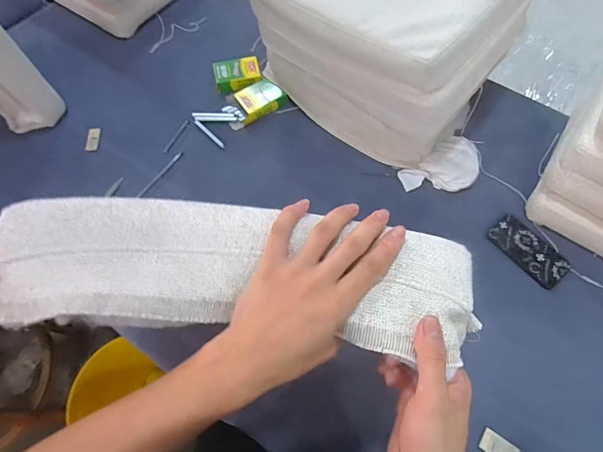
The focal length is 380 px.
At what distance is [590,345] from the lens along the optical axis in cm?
67.1

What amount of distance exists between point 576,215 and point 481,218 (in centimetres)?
18.1

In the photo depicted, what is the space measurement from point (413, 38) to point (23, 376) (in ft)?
5.85

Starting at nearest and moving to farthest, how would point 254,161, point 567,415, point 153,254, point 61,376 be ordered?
point 153,254 → point 567,415 → point 254,161 → point 61,376

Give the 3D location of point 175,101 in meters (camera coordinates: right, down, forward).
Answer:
(-0.348, -0.348, 1.088)

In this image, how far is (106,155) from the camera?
982 mm

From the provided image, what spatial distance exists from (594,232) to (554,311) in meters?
0.19

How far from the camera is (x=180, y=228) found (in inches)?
14.26

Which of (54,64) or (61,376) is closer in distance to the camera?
(54,64)

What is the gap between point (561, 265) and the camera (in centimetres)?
75.1

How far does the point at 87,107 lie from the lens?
39.06 inches

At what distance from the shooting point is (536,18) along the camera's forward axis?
137.3 centimetres

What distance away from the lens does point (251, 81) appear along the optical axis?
101.2cm

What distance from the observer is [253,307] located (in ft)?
1.08

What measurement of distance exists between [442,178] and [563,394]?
0.47 meters

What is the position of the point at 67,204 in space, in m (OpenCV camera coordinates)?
(-0.215, -0.022, 0.377)

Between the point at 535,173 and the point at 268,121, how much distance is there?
651mm

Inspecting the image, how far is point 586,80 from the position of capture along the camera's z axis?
1149 mm

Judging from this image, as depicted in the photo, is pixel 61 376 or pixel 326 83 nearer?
pixel 326 83

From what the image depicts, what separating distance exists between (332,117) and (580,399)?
749 mm

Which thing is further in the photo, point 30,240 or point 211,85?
point 211,85

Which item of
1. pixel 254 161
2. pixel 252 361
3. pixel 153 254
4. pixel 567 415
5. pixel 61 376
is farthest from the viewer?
pixel 61 376

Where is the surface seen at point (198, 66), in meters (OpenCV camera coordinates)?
(-0.304, -0.476, 1.151)
